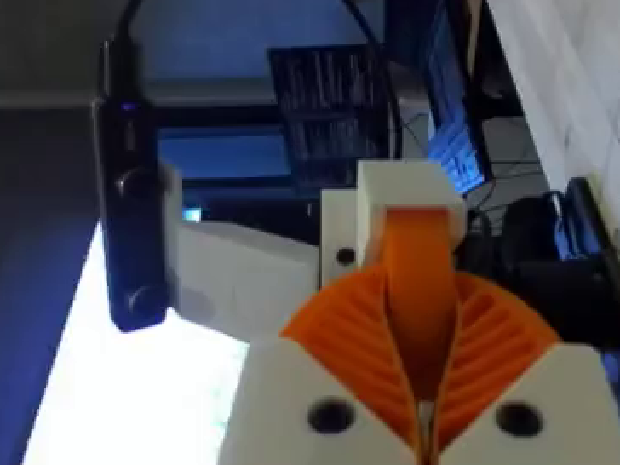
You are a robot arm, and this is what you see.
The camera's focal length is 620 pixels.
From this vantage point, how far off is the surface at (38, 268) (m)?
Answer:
Around 2.923 meters.
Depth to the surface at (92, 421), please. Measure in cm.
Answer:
The depth is 244.6 centimeters.
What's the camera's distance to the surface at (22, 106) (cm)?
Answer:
346.0 centimeters from the camera.
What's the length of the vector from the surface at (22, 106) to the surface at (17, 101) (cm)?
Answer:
Around 7.5 centimeters.
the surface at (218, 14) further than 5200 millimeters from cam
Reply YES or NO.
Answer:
NO
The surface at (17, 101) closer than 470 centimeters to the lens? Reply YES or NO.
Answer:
YES
